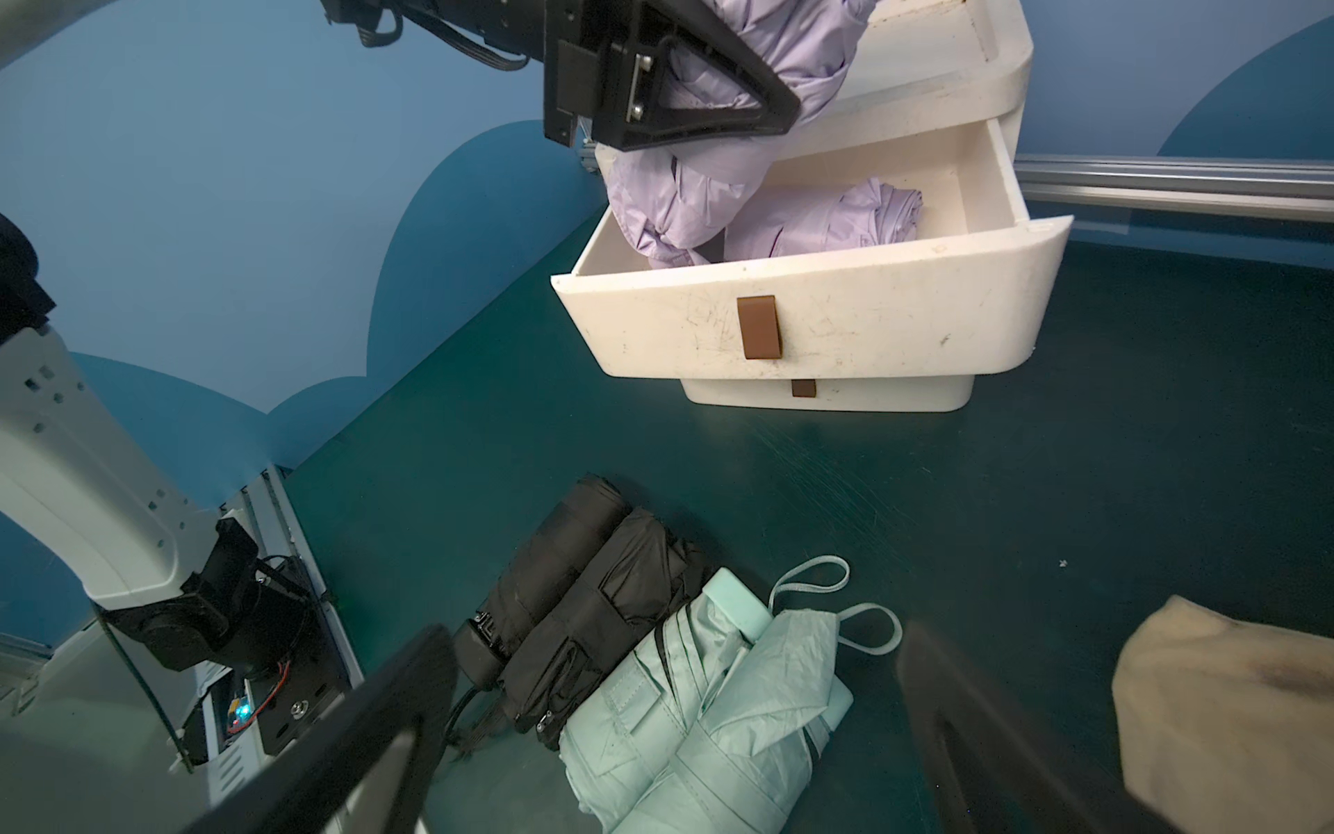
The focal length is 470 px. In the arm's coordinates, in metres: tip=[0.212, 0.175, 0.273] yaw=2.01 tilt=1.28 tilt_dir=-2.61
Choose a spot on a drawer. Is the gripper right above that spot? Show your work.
Drawer: pixel (866, 310)
Going straight down, the gripper lands at: (803, 832)
Offset right in the picture ≈ 0.086 m
Offset up in the picture ≈ 0.169 m
Picture right, in the arm's axes = (cos(yaw), sin(yaw)) = (cos(2.01), sin(2.01)) = (-0.425, 0.905)
Picture up, in the arm's axes = (-sin(yaw), cos(yaw)) = (-0.905, -0.425)
Move = offset right * picture right + offset up * picture up = 0.086 * (-0.425, 0.905) + 0.169 * (-0.905, -0.425) = (-0.189, 0.006) m
Target = tip + move = (0.212, 0.175) + (-0.189, 0.006) = (0.023, 0.181) m
Distance to move = sqrt((-0.189)^2 + 0.006^2) = 0.189 m
Lined up (within 0.02 m)? 0.189 >= 0.02, so no
